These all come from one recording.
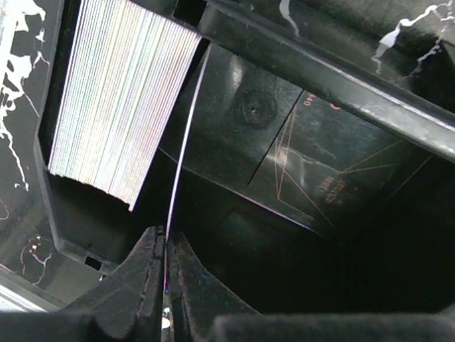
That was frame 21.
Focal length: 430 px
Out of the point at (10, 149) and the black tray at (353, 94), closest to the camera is the black tray at (353, 94).
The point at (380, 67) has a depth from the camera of 6.1 inches.
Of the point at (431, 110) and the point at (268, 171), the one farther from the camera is the point at (268, 171).
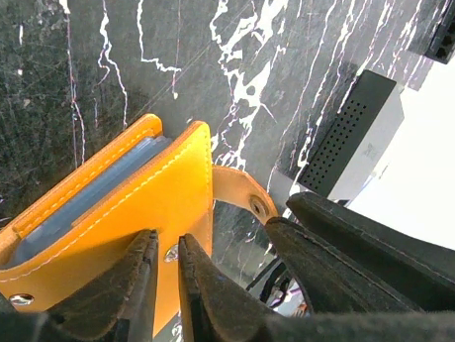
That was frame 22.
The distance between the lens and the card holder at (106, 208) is 4.6 inches.
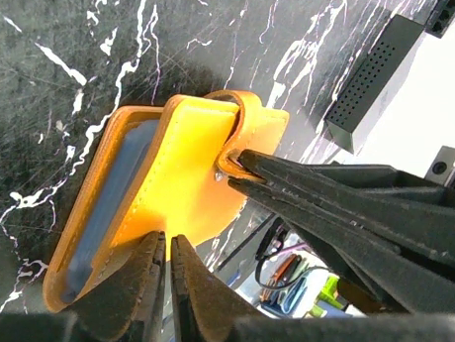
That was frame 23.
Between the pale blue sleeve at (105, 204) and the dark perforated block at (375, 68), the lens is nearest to the pale blue sleeve.
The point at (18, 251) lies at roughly 4.3 inches from the camera.
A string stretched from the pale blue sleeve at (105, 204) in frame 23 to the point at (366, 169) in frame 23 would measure 4.2 inches.
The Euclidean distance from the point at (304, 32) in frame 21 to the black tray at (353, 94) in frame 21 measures 1.7 inches.
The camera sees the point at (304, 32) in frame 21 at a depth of 5.7 inches.
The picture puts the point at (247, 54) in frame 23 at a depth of 6.5 inches.
